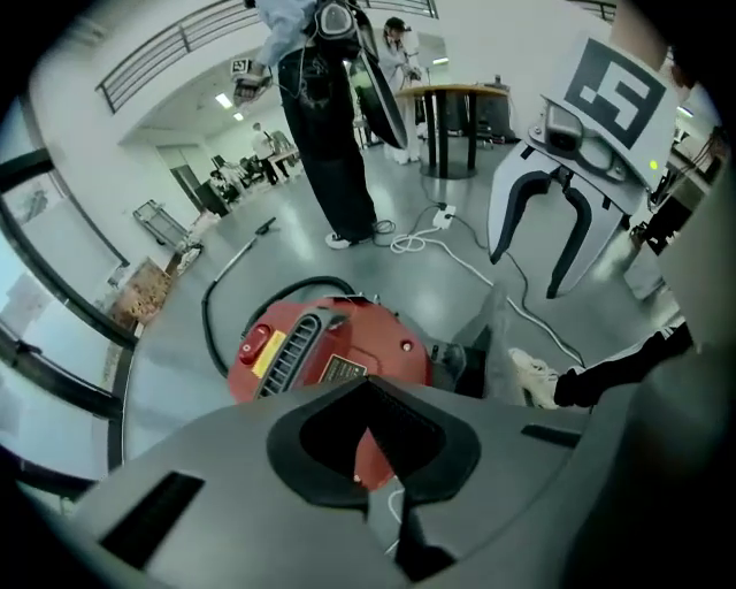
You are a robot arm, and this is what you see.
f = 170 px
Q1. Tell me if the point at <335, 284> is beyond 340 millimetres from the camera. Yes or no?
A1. Yes

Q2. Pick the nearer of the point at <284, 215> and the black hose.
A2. The black hose

